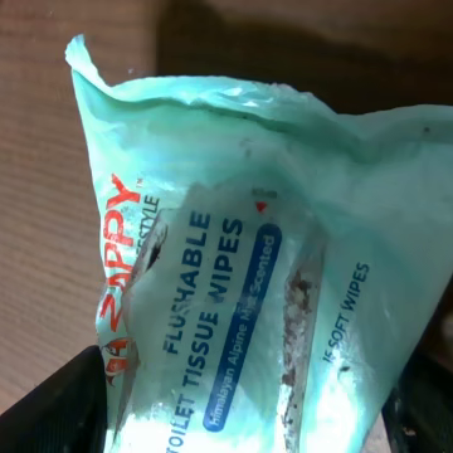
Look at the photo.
Prompt: Where does the pale green packet sit laterally compared with the fingertips?
Response: I'd say 2.9 centimetres right.

